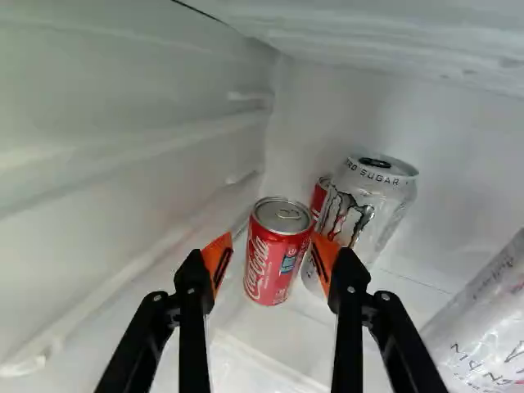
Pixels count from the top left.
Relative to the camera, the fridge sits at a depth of eight inches.
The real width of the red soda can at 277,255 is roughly two inches.
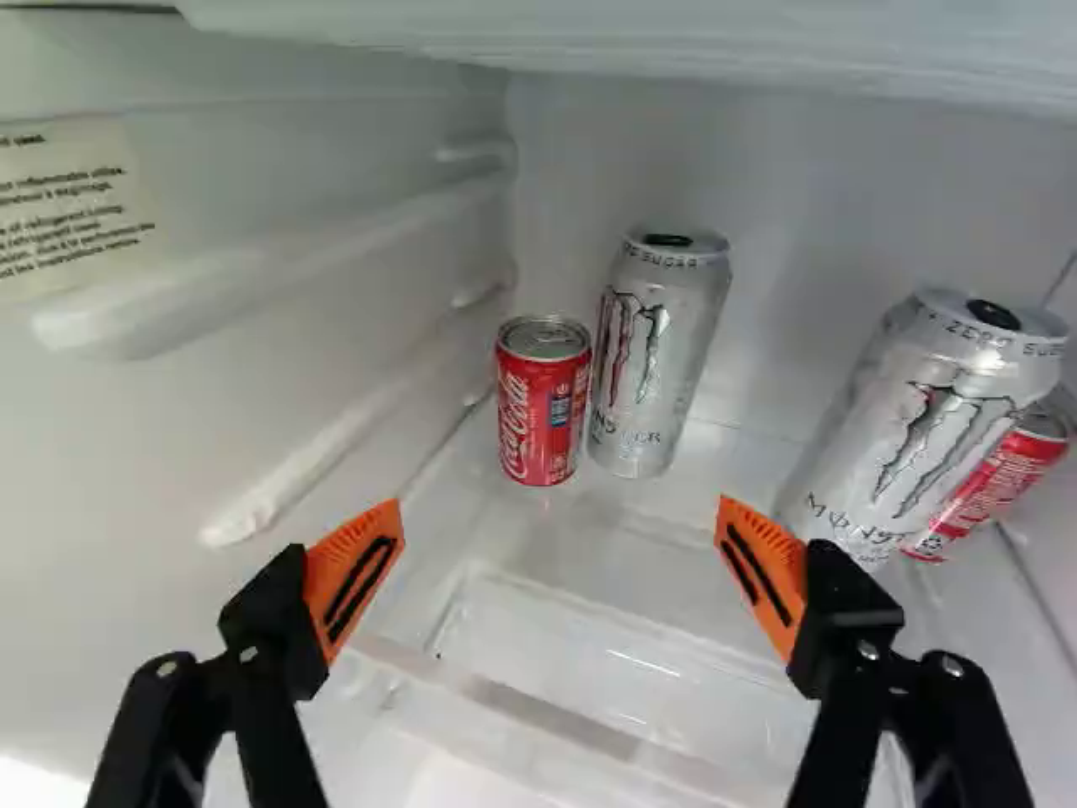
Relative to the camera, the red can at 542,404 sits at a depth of nine inches.
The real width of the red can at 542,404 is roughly two inches.
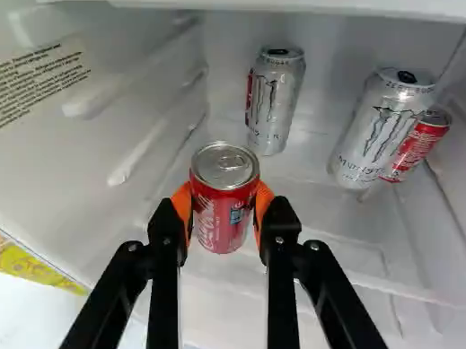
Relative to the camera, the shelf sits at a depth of fifteen inches.
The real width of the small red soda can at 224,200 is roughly two inches.
